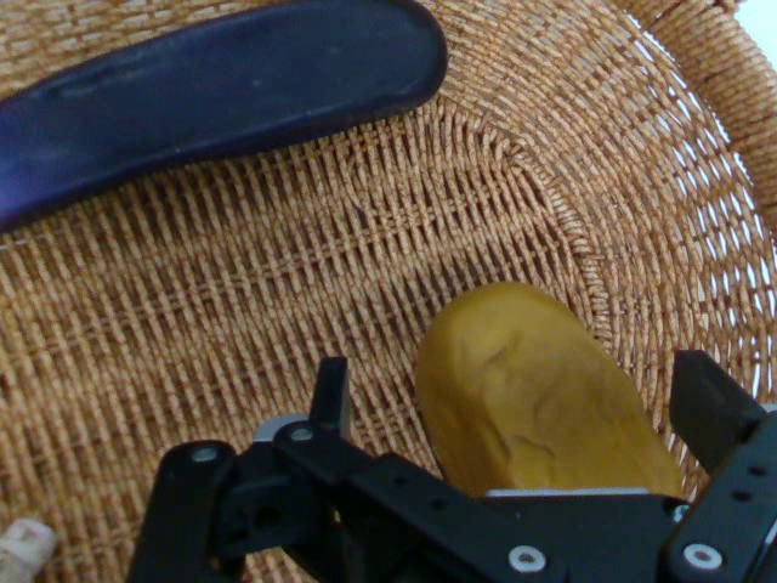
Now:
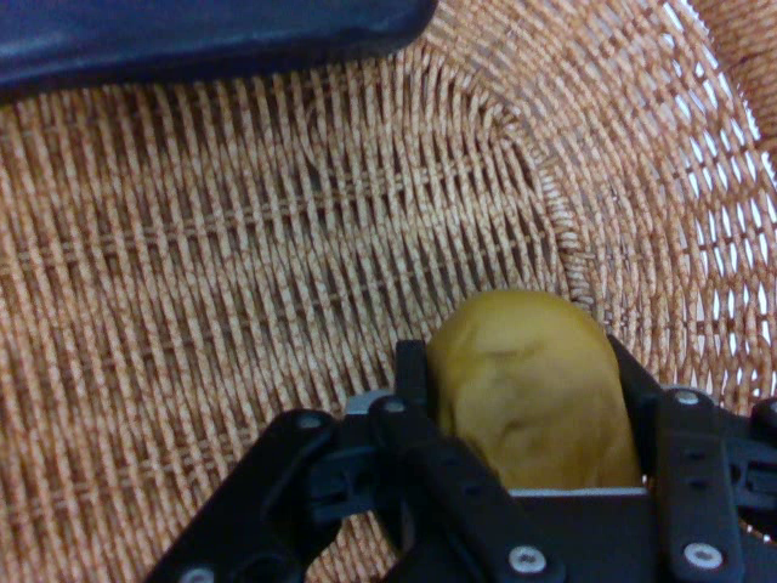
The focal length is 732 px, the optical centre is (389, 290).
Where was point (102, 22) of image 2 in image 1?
[190, 117]
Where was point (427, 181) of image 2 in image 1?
[455, 210]
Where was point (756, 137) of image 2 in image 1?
[727, 141]
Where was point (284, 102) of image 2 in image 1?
[330, 160]
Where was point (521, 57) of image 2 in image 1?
[520, 98]
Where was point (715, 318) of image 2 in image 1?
[714, 297]
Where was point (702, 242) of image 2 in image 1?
[694, 233]
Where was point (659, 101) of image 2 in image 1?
[642, 120]
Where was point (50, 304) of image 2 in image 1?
[163, 345]
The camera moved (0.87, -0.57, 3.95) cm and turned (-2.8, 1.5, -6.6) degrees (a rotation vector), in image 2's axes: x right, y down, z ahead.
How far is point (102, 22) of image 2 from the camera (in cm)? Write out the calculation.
Same point in image 1: (190, 117)
Lens distortion: small
With the camera's turn undone = (190, 117) rotated by (2.8, -1.5, 6.6) degrees = (190, 54)
Parallax in x = 190 − 102 = 88 px
Pixels from centre = 190 − 389 = -199 px
Depth = (focal length × move right − pixels from centre × move ahead) / parallax = (732 × 0.87 − (-199) × 3.95) / 88 = (636.84 − (-786.05)) / 88 = 1422.89 / 88 = 16.2 cm
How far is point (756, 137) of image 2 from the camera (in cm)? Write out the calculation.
Same point in image 1: (727, 141)
Lens distortion: small
With the camera's turn undone = (727, 141) rotated by (2.8, -1.5, 6.6) degrees = (724, 144)
Parallax in x = 724 − 756 = -32 px
Pixels from centre = 724 − 389 = 335 px
Depth = (focal length × move right − pixels from centre × move ahead) / parallax = (732 × 0.87 − 335 × 3.95) / (-32) = (636.84 − 1323.25) / (-32) = -686.41 / (-32) = 21.5 cm
